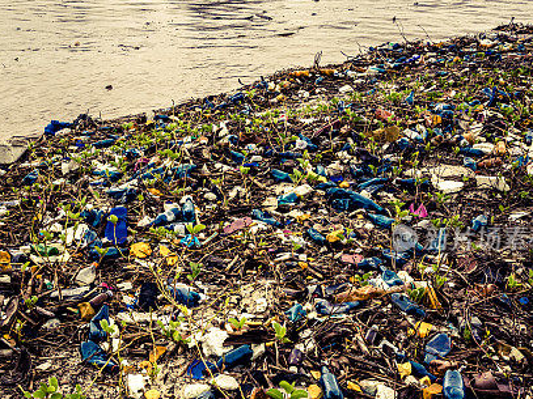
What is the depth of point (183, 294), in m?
3.471
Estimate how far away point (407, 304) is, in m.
3.270
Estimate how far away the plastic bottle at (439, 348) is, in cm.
292.0
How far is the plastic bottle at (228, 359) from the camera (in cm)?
296.1
